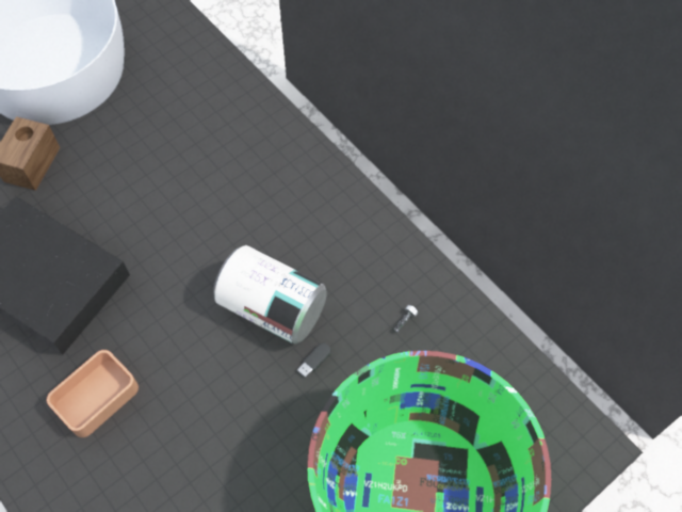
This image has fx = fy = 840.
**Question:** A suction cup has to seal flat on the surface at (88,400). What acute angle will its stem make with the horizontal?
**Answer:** 90 degrees

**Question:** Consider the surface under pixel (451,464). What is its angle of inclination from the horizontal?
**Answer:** 0 degrees

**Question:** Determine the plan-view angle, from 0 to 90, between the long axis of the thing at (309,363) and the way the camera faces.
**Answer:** 42 degrees

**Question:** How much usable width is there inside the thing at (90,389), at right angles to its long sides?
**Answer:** 5.2 cm

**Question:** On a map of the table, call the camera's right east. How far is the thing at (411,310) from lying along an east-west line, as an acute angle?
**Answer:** 53 degrees

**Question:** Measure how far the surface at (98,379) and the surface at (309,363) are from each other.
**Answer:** 23.8 cm

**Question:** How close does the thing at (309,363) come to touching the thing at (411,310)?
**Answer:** 7.5 cm

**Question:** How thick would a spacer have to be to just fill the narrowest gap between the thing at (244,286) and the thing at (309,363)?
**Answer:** 1.6 cm

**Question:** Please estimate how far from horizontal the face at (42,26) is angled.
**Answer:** 0 degrees

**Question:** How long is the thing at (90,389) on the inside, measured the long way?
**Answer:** 7.9 cm

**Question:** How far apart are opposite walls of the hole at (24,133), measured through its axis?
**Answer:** 2.3 cm

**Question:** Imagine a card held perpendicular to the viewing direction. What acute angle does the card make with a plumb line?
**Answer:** 62 degrees

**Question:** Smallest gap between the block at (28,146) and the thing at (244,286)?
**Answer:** 29.3 cm

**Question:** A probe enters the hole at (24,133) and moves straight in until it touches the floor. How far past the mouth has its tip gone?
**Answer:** 1.4 cm

